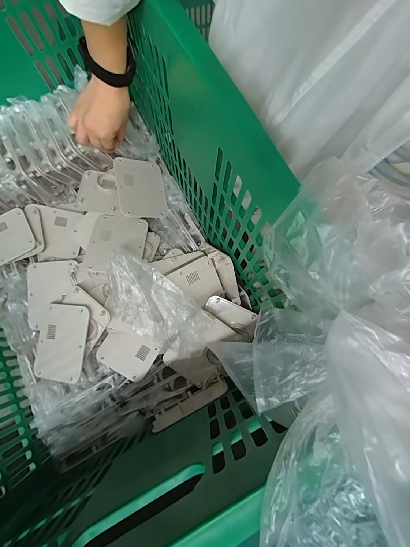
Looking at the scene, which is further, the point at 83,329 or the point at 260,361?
the point at 83,329

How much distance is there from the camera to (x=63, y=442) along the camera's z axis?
0.426 meters

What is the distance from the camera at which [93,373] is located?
47.2cm

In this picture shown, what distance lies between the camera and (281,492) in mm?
140

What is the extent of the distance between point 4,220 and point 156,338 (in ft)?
1.237

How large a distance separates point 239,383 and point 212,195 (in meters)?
0.246

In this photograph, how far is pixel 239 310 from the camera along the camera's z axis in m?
0.445

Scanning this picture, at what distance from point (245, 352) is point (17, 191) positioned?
50.4 centimetres

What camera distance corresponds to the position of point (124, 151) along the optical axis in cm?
50.0

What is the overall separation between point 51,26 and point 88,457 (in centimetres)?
69.8

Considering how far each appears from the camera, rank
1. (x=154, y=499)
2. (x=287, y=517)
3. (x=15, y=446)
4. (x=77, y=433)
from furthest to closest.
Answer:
(x=77, y=433), (x=15, y=446), (x=154, y=499), (x=287, y=517)

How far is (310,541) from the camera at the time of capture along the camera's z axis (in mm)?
117

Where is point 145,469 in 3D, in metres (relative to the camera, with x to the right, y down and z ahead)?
(-0.063, 0.209, 0.269)

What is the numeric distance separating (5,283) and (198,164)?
438 mm

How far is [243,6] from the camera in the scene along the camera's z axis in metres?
0.224

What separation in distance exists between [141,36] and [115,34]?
3.1 cm

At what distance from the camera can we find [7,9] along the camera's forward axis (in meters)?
0.360

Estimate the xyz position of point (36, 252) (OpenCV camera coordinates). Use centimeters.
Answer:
(-32.6, -4.0, 48.8)

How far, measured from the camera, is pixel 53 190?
52.0 cm

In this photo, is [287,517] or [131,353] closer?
[287,517]

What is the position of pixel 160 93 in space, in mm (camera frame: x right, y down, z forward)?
(-61, -248, 347)

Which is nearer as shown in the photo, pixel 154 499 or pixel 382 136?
pixel 382 136

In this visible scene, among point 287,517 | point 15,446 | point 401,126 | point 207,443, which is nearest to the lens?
point 287,517
